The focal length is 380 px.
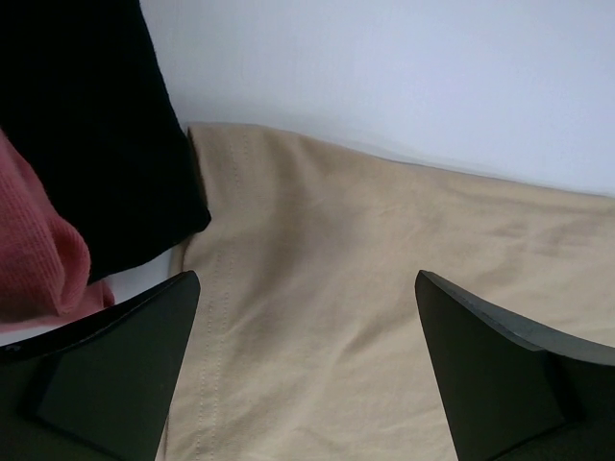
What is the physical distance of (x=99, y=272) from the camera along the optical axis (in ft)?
0.394

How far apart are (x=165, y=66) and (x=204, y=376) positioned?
13.6cm

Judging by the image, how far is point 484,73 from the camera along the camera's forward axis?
193mm

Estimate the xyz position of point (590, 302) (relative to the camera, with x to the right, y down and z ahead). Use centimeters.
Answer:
(18.7, 4.4, 24.8)

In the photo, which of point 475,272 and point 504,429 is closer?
point 504,429

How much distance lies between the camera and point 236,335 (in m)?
0.179

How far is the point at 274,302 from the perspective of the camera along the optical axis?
0.592 ft

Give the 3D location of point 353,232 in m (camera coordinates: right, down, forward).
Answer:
(0.021, -0.002, 0.186)

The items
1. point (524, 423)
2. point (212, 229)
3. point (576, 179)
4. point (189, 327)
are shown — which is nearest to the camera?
point (524, 423)

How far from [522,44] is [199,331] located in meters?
0.220

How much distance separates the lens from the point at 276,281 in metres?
0.179

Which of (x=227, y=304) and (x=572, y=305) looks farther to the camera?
(x=572, y=305)

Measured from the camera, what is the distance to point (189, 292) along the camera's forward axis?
0.142 m

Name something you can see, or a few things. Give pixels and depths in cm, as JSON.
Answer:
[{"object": "tan cloth", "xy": [385, 221], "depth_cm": 19.0}]

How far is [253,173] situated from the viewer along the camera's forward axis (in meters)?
0.166

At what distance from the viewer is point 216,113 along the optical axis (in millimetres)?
158

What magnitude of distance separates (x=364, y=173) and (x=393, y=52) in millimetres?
58

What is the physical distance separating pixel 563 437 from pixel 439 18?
183mm
